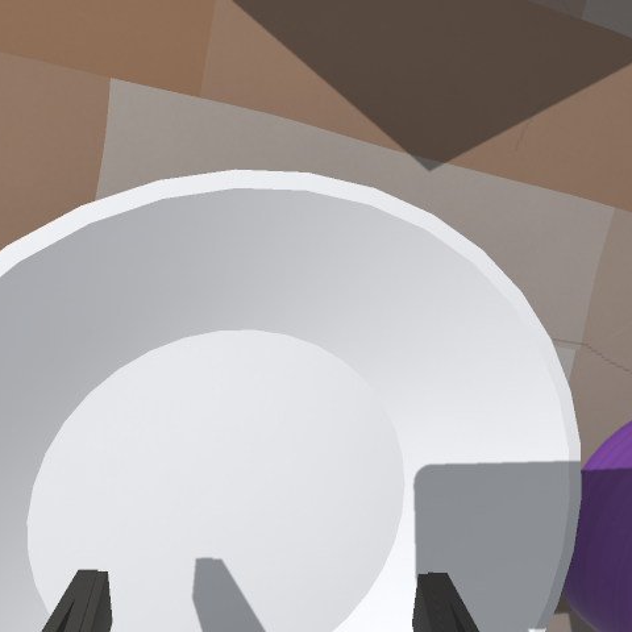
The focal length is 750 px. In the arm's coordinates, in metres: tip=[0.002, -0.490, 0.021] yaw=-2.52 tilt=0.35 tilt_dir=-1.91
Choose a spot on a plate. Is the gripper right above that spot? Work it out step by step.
Plate: at (211, 427)
Going straight down, the gripper lands at: (209, 484)
Offset right in the image ≈ 0.001 m
Offset up in the image ≈ 0.013 m
Image right, in the arm's axes = (cos(yaw), sin(yaw)) = (cos(-2.52), sin(-2.52)) = (-0.813, -0.582)
Image up, in the arm's axes = (-sin(yaw), cos(yaw)) = (0.582, -0.813)
Move = offset right × image right + offset up × image up = 0.001 × (-0.813, -0.582) + 0.013 × (0.582, -0.813) = (0.007, -0.011) m
Target = tip + move = (0.002, -0.490) + (0.007, -0.011) = (0.009, -0.501) m
Length of the move = √(0.007² + (-0.011)²) = 0.013 m
Lined up (within 0.02 m)? 0.013 < 0.02, so yes
